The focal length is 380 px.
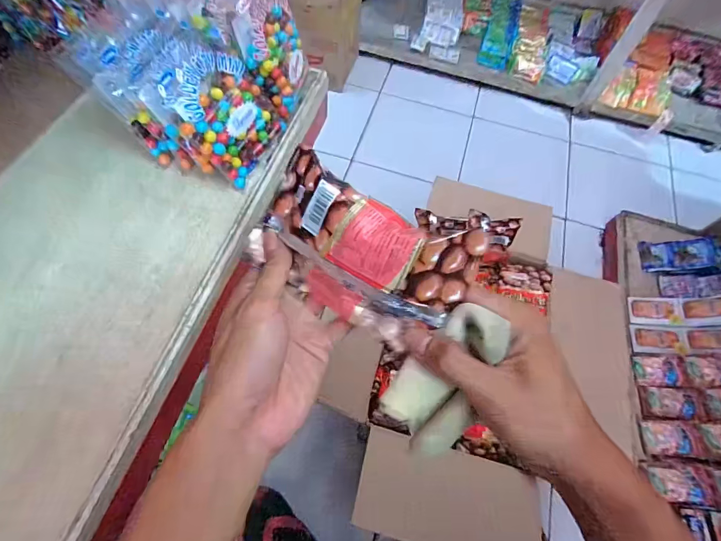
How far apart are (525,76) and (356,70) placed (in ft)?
1.689

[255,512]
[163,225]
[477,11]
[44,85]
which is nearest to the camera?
[163,225]

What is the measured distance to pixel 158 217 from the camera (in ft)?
1.159

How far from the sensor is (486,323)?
217mm

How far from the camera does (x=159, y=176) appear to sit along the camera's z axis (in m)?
0.373

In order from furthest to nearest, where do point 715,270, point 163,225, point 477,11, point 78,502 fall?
point 477,11 → point 715,270 → point 163,225 → point 78,502

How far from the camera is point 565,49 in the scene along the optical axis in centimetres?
122.1

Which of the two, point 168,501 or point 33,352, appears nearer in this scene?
point 168,501

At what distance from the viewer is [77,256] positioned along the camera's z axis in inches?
12.69

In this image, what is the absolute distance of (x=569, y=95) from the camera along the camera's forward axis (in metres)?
1.169

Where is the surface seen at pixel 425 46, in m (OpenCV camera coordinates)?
(0.206, -0.713, 1.216)

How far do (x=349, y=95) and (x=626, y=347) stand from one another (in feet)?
3.133

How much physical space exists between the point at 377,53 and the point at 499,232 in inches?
33.64

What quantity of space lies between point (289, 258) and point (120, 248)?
6.99 inches

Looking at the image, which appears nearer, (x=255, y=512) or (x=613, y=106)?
(x=255, y=512)

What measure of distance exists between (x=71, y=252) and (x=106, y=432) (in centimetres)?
15.7

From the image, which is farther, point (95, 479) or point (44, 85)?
point (44, 85)

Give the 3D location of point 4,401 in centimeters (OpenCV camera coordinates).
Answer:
(-25.1, 9.2, 26.9)

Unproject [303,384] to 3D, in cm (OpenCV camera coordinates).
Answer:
(-3.7, 7.3, 24.4)

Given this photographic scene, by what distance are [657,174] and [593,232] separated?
33.6 centimetres

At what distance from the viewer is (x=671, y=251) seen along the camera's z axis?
850 mm

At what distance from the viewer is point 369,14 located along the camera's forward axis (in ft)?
3.981

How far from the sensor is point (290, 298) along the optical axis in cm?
27.3
